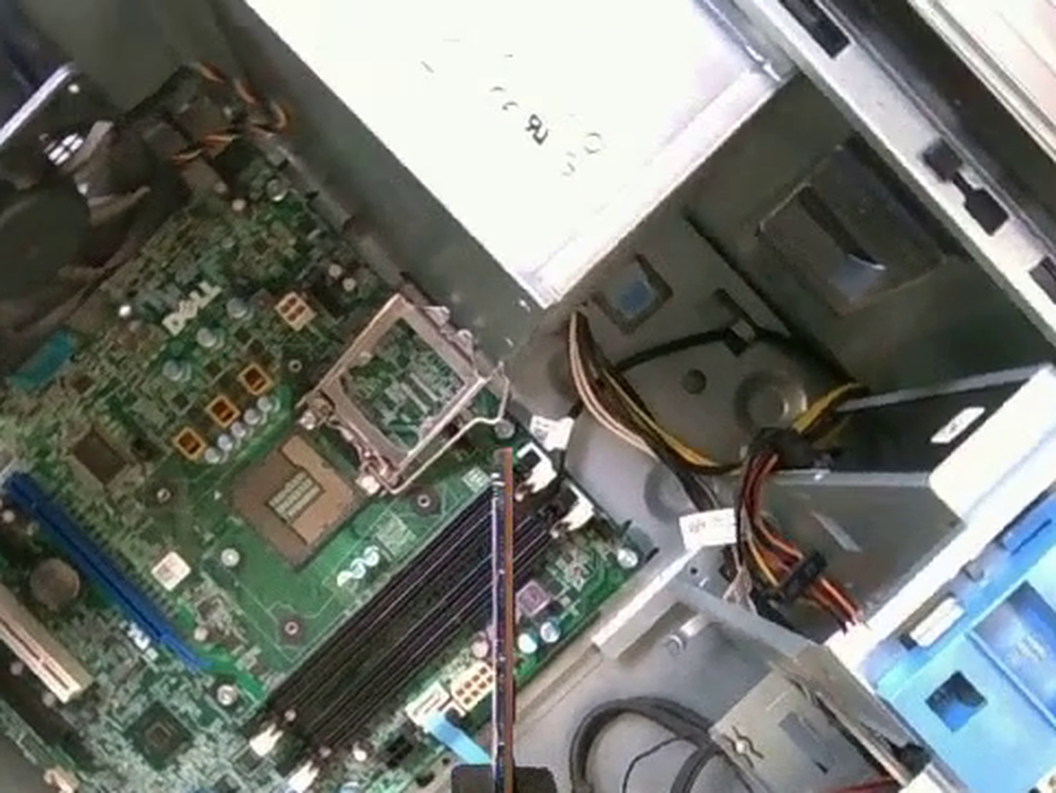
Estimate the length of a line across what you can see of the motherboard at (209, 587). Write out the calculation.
Physical size ≈ 25.0 cm
Edges: (26, 755), (474, 346)
Size in pixels = √((474 − 26)² + (755 − 346)²) = 607 px
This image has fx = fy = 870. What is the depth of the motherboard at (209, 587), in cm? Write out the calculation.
Distance from the camera = focal length × physical size / size in pixels = 870 × 25.0 / 607 = 35.8 cm
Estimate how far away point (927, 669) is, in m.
0.20
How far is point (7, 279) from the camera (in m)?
0.26
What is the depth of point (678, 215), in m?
0.35
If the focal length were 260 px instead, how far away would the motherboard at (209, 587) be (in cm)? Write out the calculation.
Distance from the camera = focal length × physical size / size in pixels = 260 × 25.0 / 607 = 10.7 cm
